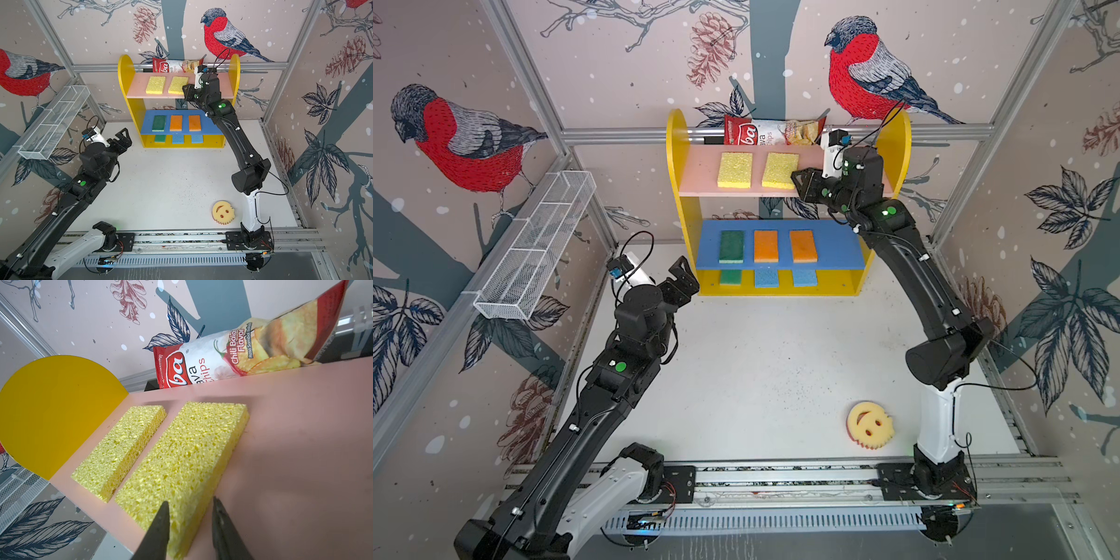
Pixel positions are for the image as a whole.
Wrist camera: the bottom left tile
**in the picture how much farther away pixel (33, 395) is than the yellow sponge at (181, 464)
I need it in centimetres.**
Around 10.8 centimetres deeper.

**in the picture how much farther away pixel (109, 350) is than pixel (208, 530)
I need it in centimetres.**
Around 33.4 centimetres deeper.

**in the picture how much farther away pixel (133, 364) is than pixel (179, 392)
I need it in centimetres.**
Around 18.5 centimetres deeper.

**in the picture how much farther away pixel (69, 338) is than pixel (129, 320)
I need it in centimetres.**
Around 11.9 centimetres deeper.

**The yellow sponge at (181, 464) from pixel (133, 364), distance? I need it in centimetres.**
About 38.0 centimetres apart.

